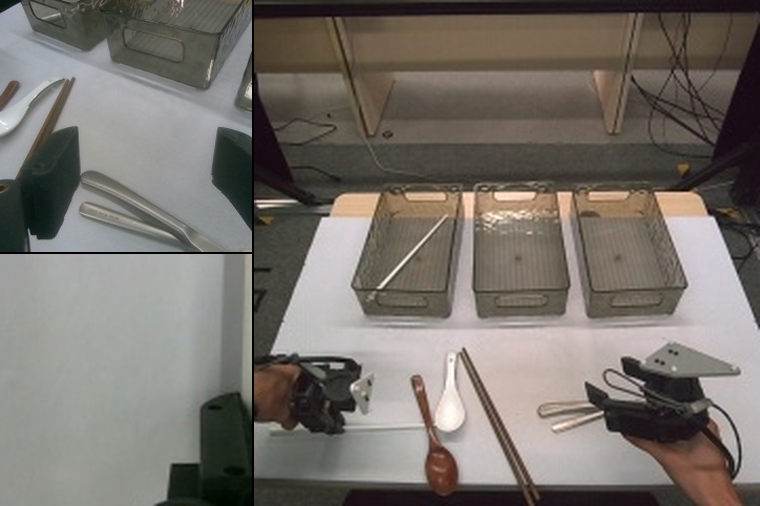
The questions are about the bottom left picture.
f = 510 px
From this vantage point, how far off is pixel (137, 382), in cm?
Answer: Roughly 10.7 cm
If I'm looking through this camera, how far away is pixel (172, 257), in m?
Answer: Roughly 0.098 m
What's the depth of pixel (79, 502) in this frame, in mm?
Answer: Roughly 117 mm
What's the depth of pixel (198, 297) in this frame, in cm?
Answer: Roughly 10.0 cm
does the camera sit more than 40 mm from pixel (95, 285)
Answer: Yes
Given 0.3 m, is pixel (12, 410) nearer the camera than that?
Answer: Yes
